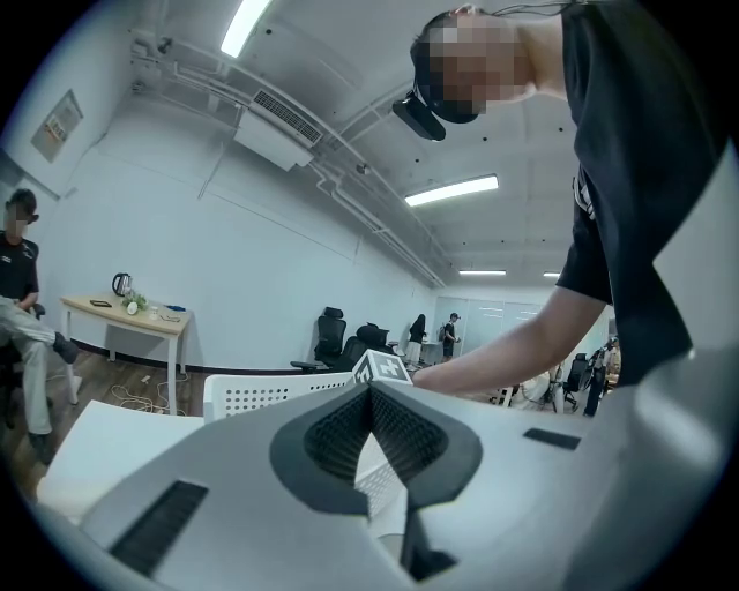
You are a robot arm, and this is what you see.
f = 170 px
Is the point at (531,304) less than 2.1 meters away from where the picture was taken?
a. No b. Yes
a. No
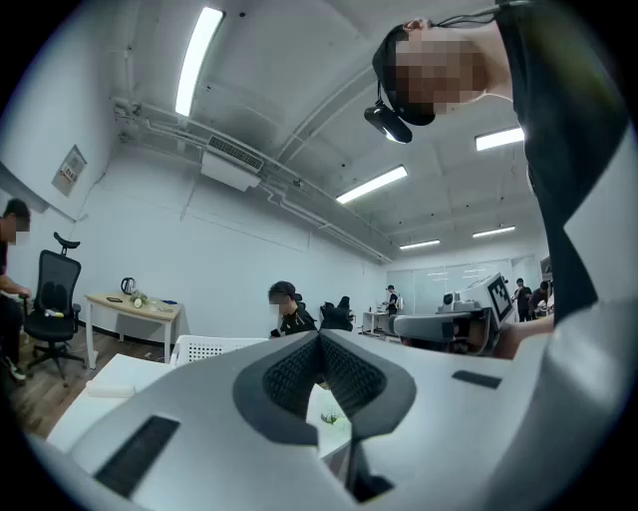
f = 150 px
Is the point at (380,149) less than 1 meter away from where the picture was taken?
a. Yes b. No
b. No
